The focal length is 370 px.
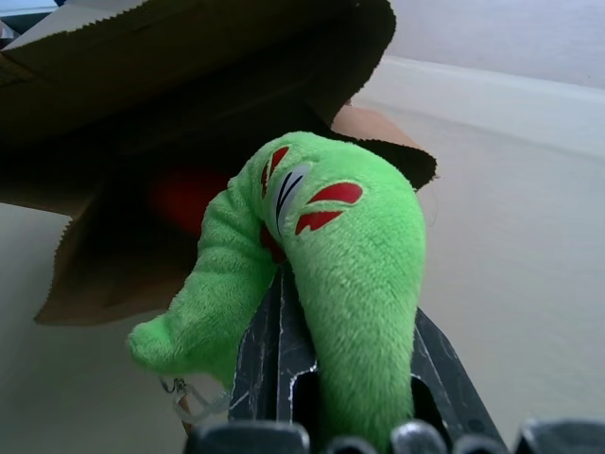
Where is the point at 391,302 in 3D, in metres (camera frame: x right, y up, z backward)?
(0.015, -0.012, -0.059)

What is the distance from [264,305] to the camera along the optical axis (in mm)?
72

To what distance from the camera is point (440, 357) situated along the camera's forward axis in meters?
0.062

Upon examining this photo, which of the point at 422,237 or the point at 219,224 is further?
the point at 219,224

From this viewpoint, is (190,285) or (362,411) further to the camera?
(190,285)

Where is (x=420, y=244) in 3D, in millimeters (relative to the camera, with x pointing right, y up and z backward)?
(22, -3, -67)

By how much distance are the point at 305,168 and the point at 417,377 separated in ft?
0.162

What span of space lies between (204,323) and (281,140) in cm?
5.8

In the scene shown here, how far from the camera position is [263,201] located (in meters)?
0.105

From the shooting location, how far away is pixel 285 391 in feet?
0.182

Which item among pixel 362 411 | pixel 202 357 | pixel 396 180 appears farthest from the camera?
pixel 202 357

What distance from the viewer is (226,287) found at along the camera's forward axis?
106 millimetres

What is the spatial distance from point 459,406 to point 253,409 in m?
0.031

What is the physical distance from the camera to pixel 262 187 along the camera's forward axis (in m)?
0.108

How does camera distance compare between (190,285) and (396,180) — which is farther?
(190,285)

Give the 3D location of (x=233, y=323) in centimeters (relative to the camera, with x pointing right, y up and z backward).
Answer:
(-1.8, -2.7, -10.3)

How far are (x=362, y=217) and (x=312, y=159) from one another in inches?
1.11

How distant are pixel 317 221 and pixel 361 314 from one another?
0.065ft

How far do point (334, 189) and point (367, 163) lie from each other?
0.49 inches

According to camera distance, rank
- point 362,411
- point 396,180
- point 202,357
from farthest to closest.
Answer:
point 202,357 > point 396,180 > point 362,411

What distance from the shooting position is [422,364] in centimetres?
6.0

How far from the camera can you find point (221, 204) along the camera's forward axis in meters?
0.122

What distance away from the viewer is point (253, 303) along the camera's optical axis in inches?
4.17
